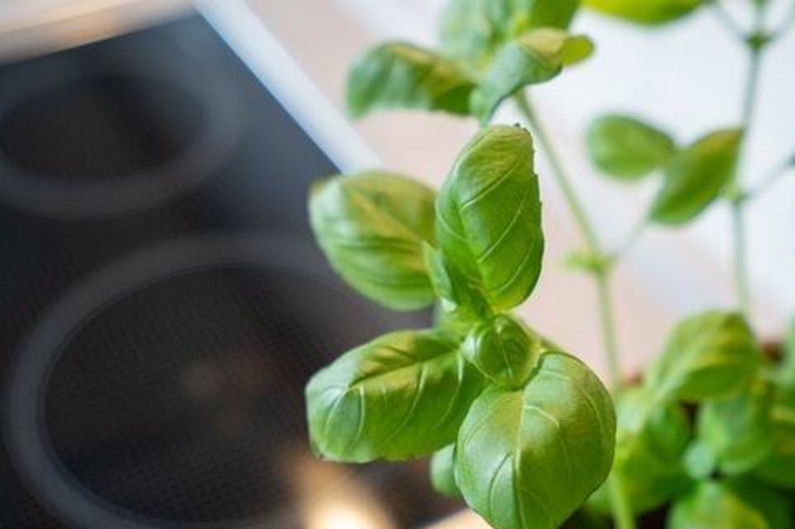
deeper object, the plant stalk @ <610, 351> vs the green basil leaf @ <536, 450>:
the plant stalk
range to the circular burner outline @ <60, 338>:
792 millimetres
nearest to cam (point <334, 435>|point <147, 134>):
point <334, 435>
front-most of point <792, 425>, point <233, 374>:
point <792, 425>
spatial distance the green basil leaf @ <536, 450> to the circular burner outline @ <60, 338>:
437 millimetres
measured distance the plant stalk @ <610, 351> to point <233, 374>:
258 millimetres
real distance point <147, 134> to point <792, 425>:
473 millimetres
